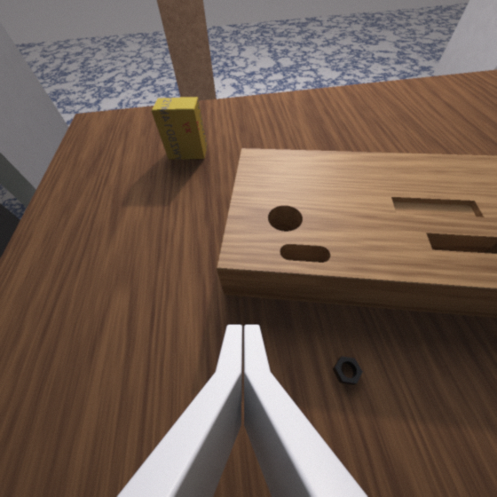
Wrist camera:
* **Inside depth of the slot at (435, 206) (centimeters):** 0.4 centimeters
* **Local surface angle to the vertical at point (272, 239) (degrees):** 90°
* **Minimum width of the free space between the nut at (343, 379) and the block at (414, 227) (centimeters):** 3.4 centimeters
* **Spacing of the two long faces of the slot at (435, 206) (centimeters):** 1.5 centimeters
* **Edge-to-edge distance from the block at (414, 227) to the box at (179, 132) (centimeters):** 5.6 centimeters
